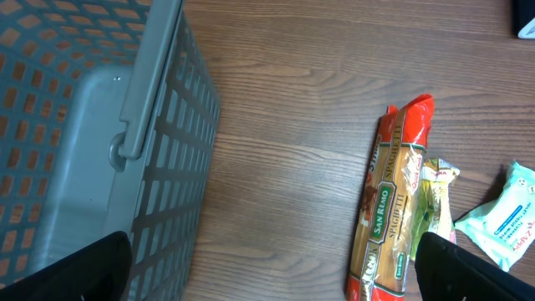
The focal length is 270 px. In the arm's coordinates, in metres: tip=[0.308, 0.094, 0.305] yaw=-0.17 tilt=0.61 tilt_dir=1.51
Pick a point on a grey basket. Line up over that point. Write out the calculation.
Grey basket: at (110, 107)
Going straight down, the gripper lands at: (283, 205)
Offset right in the image ≈ -0.284 m
Offset up in the image ≈ 0.154 m
Image right, in the arm's axes = (cos(yaw), sin(yaw)) = (cos(-0.17), sin(-0.17)) = (0.986, -0.169)
Image up, in the arm's axes = (-sin(yaw), cos(yaw)) = (0.169, 0.986)
Move = offset right * image right + offset up * image up = -0.284 * (0.986, -0.169) + 0.154 * (0.169, 0.986) = (-0.254, 0.200) m
Goal = tip + move = (0.308, 0.094) + (-0.254, 0.200) = (0.054, 0.294) m
Distance to move = sqrt((-0.254)^2 + 0.200^2) = 0.323 m
Lined up to begin with (within 0.02 m)? 0.323 >= 0.02, so no
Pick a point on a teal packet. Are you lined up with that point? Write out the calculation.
Teal packet: at (496, 225)
Going straight down, the gripper lands at: (283, 205)
Offset right in the image ≈ 0.278 m
Offset up in the image ≈ -0.020 m
Image right, in the arm's axes = (cos(yaw), sin(yaw)) = (cos(-0.17), sin(-0.17)) = (0.986, -0.169)
Image up, in the arm's axes = (-sin(yaw), cos(yaw)) = (0.169, 0.986)
Move = offset right * image right + offset up * image up = 0.278 * (0.986, -0.169) + (-0.020) * (0.169, 0.986) = (0.271, -0.067) m
Goal = tip + move = (0.308, 0.094) + (0.271, -0.067) = (0.579, 0.027) m
Distance to move = sqrt(0.271^2 + (-0.067)^2) = 0.279 m
Lined up (within 0.02 m)? 0.279 >= 0.02, so no
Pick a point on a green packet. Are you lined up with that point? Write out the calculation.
Green packet: at (440, 172)
Going straight down, the gripper lands at: (283, 205)
Offset right in the image ≈ 0.201 m
Offset up in the image ≈ 0.047 m
Image right, in the arm's axes = (cos(yaw), sin(yaw)) = (cos(-0.17), sin(-0.17)) = (0.986, -0.169)
Image up, in the arm's axes = (-sin(yaw), cos(yaw)) = (0.169, 0.986)
Move = offset right * image right + offset up * image up = 0.201 * (0.986, -0.169) + 0.047 * (0.169, 0.986) = (0.206, 0.012) m
Goal = tip + move = (0.308, 0.094) + (0.206, 0.012) = (0.514, 0.106) m
Distance to move = sqrt(0.206^2 + 0.012^2) = 0.206 m
Lined up (within 0.02 m)? 0.206 >= 0.02, so no
